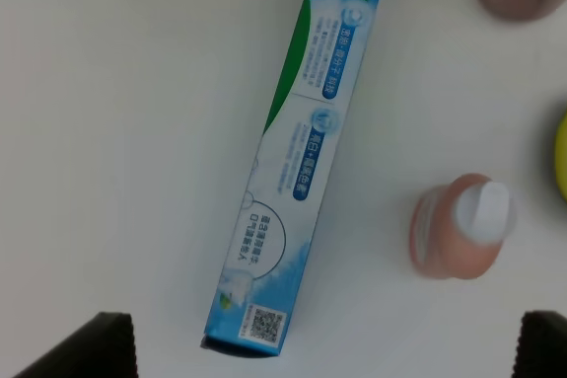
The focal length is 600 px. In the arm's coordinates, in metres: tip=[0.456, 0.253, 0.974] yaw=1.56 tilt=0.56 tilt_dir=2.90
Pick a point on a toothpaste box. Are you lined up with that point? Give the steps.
Toothpaste box: at (262, 270)
Where the gripper would land: (264, 295)
Offset right in the image ≈ 0.000 m
Offset up in the image ≈ 0.012 m
Image right, in the arm's axes = (cos(yaw), sin(yaw)) = (cos(1.56), sin(1.56)) = (0.011, 1.000)
Image up, in the arm's axes = (-sin(yaw), cos(yaw)) = (-1.000, 0.011)
Move = offset right × image right + offset up × image up = 0.000 × (0.011, 1.000) + 0.012 × (-1.000, 0.011) = (-0.012, 0.000) m
New position = tip + move = (0.456, 0.253) + (-0.012, 0.000) = (0.444, 0.253) m
Distance to move = √((-0.012)² + 0.000²) = 0.012 m
Lined up (within 0.02 m)? 0.012 < 0.02, so yes
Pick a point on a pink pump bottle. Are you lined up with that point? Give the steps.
Pink pump bottle: at (462, 221)
Where the gripper would land: (264, 295)
Offset right in the image ≈ 0.090 m
Offset up in the image ≈ 0.034 m
Image right, in the arm's axes = (cos(yaw), sin(yaw)) = (cos(1.56), sin(1.56)) = (0.011, 1.000)
Image up, in the arm's axes = (-sin(yaw), cos(yaw)) = (-1.000, 0.011)
Move = offset right × image right + offset up × image up = 0.090 × (0.011, 1.000) + 0.034 × (-1.000, 0.011) = (-0.033, 0.090) m
New position = tip + move = (0.456, 0.253) + (-0.033, 0.090) = (0.423, 0.343) m
Distance to move = √((-0.033)² + 0.090²) = 0.096 m
Lined up (within 0.02 m)? 0.096 ≥ 0.02, so no
